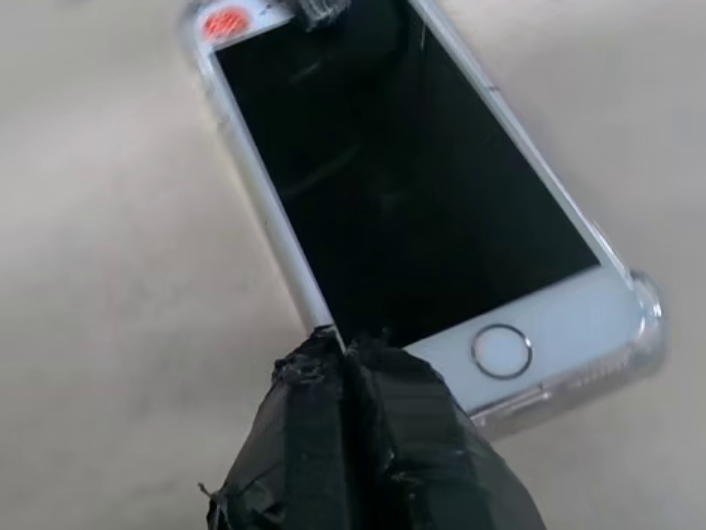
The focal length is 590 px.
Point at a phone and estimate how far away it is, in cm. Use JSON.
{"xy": [506, 283], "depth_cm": 10.6}
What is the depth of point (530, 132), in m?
0.120
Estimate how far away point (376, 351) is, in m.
0.089
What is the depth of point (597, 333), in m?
0.100
